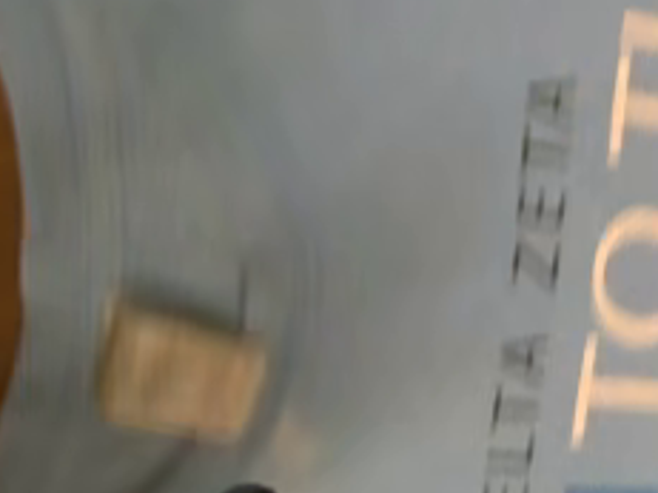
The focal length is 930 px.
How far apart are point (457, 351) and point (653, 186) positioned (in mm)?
76

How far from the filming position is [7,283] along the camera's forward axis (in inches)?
10.26

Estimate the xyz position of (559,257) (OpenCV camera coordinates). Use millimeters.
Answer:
(67, 4, 265)

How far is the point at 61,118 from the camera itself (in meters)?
0.253

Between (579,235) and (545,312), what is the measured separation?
0.025 m

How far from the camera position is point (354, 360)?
0.268m

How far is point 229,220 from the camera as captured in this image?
0.259m

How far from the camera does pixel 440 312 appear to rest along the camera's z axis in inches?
10.50

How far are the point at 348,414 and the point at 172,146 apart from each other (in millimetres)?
88

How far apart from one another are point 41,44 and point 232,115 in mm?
47

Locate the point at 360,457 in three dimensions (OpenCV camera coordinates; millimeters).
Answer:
(10, 60, 273)

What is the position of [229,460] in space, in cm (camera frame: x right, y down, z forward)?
(-2.5, 5.8, 27.1)

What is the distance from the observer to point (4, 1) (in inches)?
9.64

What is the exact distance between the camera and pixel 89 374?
10.44 inches

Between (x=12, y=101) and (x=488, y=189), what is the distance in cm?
12.2

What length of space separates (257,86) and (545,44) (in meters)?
0.079

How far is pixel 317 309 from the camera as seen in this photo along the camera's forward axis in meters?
0.264

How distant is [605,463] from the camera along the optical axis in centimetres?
27.7
